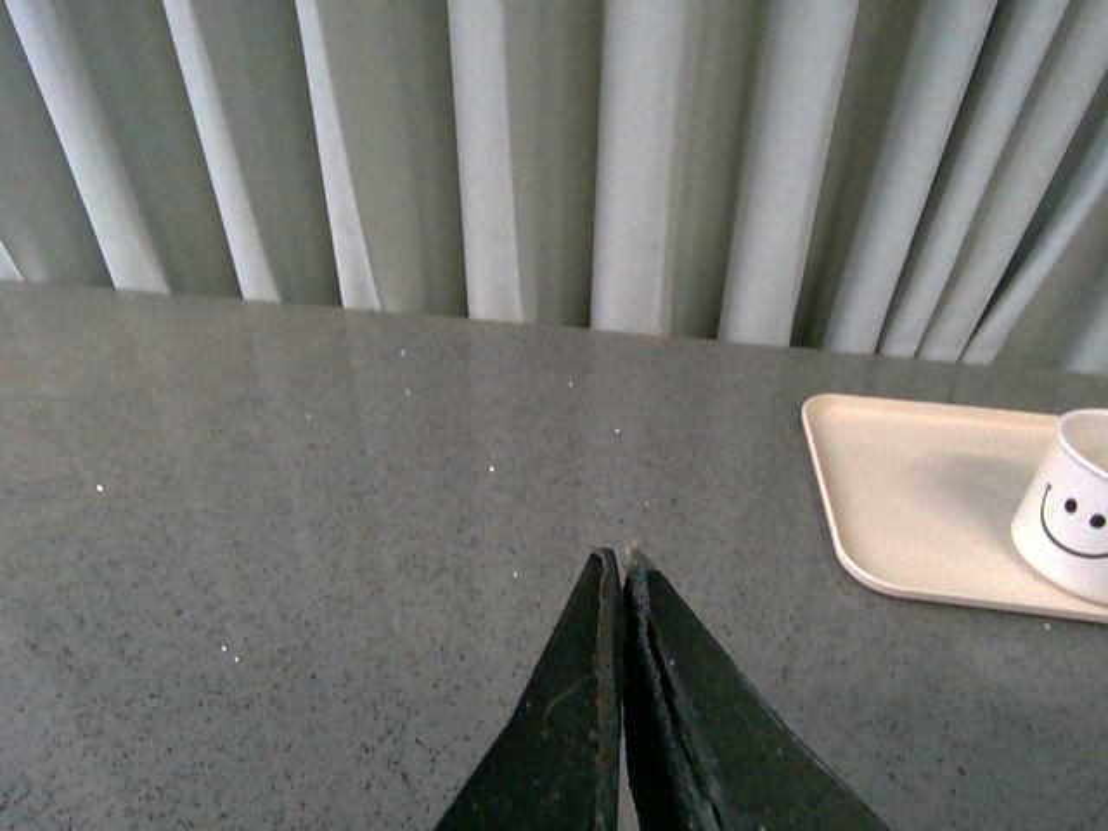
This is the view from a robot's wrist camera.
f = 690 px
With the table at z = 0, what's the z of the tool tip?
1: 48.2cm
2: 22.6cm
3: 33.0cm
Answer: 2
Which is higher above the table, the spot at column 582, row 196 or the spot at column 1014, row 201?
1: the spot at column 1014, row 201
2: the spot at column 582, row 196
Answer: 1
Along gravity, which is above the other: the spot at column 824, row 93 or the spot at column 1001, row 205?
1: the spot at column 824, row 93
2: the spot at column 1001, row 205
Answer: 1
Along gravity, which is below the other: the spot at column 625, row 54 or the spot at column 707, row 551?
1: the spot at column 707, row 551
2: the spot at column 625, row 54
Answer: 1
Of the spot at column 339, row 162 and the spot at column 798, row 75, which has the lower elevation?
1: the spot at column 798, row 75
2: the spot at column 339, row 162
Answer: 2
